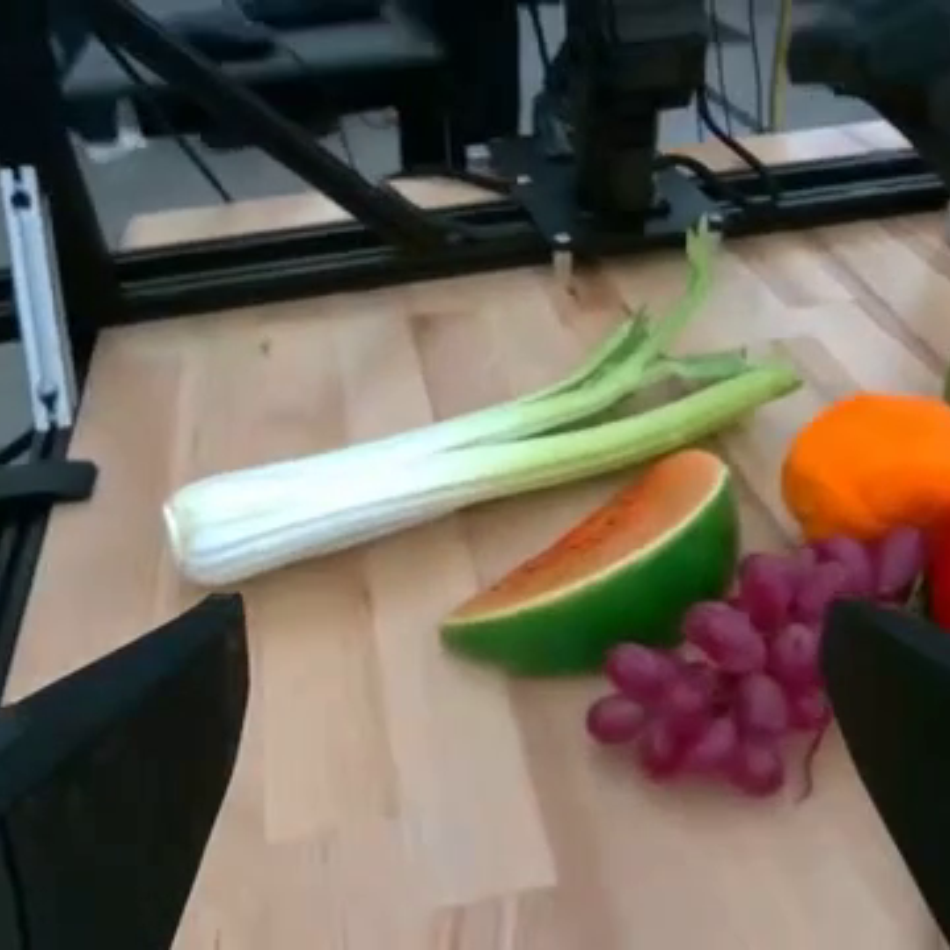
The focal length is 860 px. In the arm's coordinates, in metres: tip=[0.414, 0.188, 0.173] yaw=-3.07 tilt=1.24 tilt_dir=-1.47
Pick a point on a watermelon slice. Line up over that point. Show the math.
Watermelon slice: pixel (595, 571)
Spot straight below the gripper: below the image
Gap right in the image: about 0.024 m
Gap up in the image: about 0.149 m
Image right, in the arm's axes = (cos(yaw), sin(yaw)) = (cos(-3.07), sin(-3.07)) = (-0.997, -0.072)
Image up, in the arm's axes = (-sin(yaw), cos(yaw)) = (0.072, -0.997)
Move = gap right * image right + gap up * image up = 0.024 * (-0.997, -0.072) + 0.149 * (0.072, -0.997) = (-0.013, -0.150) m
New position = tip + move = (0.414, 0.188) + (-0.013, -0.150) = (0.401, 0.038) m
Length of the move = sqrt((-0.013)^2 + (-0.150)^2) = 0.151 m
Already lined up (within 0.02 m)? 0.151 >= 0.02, so no
